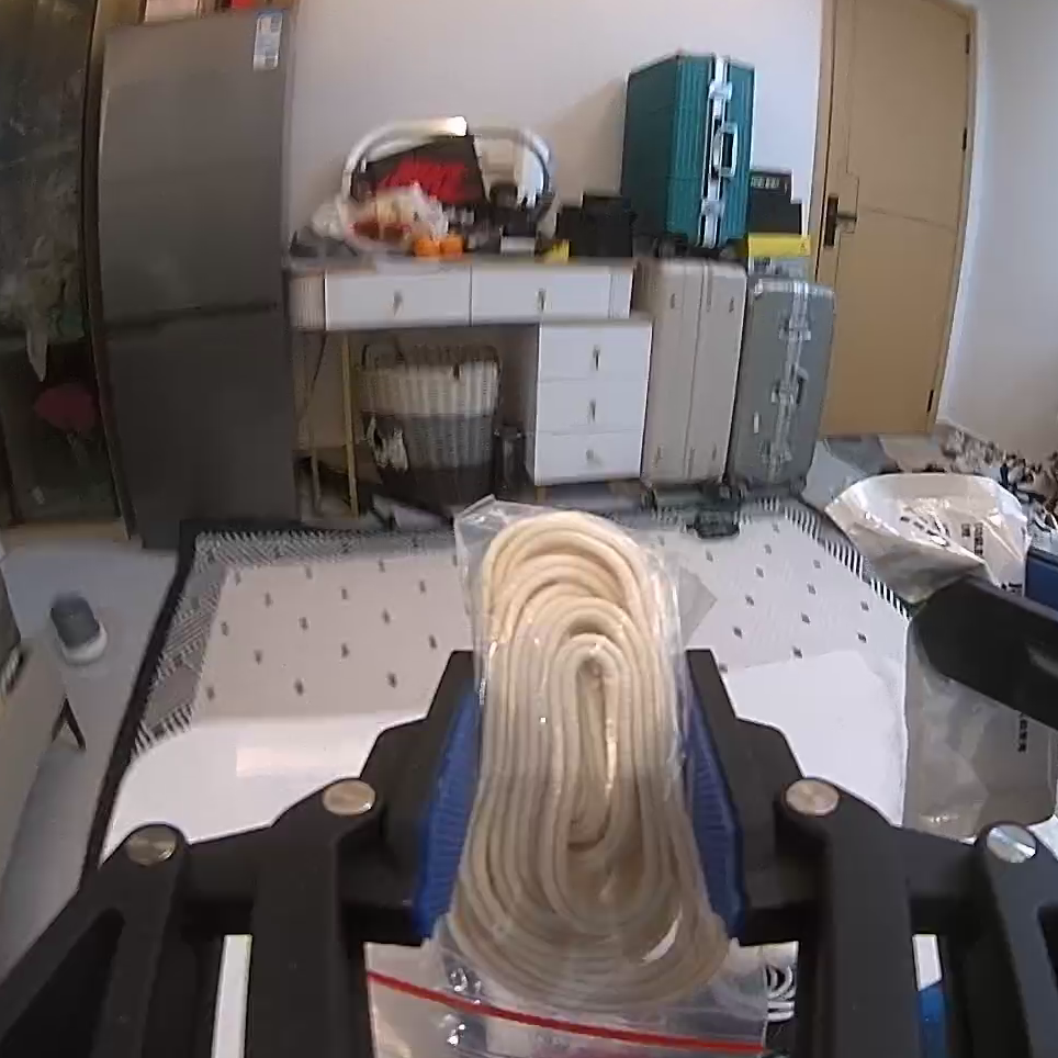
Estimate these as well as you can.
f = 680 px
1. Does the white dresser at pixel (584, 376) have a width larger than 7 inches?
Yes.
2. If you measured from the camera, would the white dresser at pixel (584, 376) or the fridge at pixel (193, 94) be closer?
fridge
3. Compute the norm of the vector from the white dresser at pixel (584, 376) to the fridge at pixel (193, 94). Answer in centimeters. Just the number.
129
